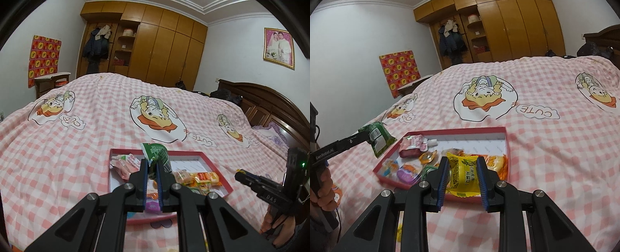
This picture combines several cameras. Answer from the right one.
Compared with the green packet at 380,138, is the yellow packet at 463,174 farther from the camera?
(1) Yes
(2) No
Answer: 2
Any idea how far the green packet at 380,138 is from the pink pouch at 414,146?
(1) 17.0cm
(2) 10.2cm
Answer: 2
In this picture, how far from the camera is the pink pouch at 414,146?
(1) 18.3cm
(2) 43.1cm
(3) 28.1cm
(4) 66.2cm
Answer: 3
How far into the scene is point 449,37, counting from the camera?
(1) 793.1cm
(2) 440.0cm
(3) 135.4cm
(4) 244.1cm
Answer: 4
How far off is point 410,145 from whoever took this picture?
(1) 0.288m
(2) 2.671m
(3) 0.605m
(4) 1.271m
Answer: 1
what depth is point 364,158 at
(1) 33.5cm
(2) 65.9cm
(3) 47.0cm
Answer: 1
